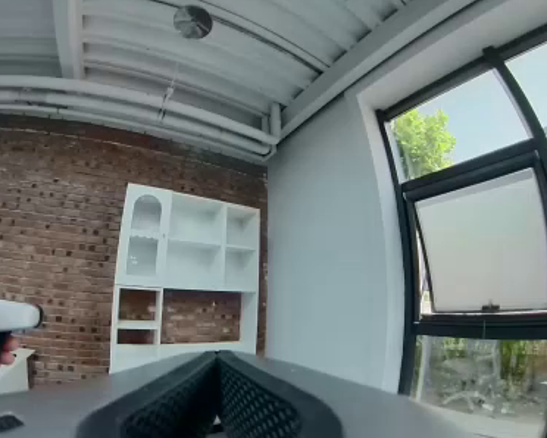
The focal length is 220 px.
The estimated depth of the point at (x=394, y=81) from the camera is 55.4 inches.
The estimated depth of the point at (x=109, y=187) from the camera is 55.3 inches.
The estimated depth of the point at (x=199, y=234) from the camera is 65.8 inches.
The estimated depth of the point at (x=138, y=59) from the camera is 53.9 inches.
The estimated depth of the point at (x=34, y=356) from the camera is 29.8 inches.
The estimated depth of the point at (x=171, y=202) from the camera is 53.9 inches.
